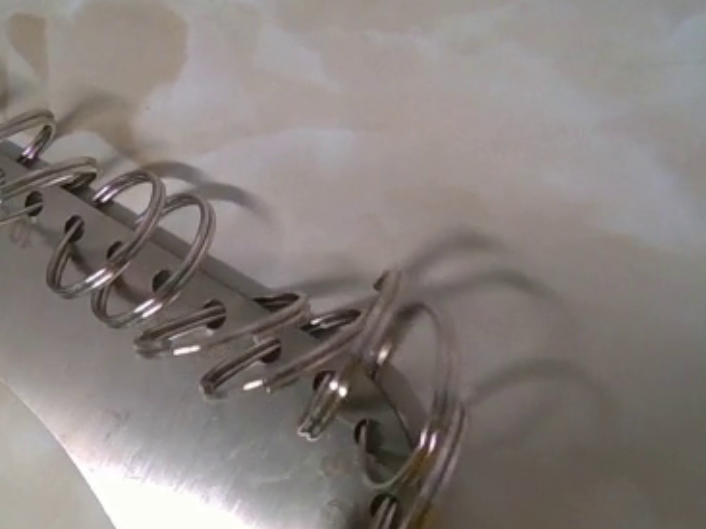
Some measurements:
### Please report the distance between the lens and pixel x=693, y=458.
3.3 in

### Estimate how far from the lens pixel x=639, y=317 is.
3.4 in

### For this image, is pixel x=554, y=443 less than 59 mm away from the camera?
No

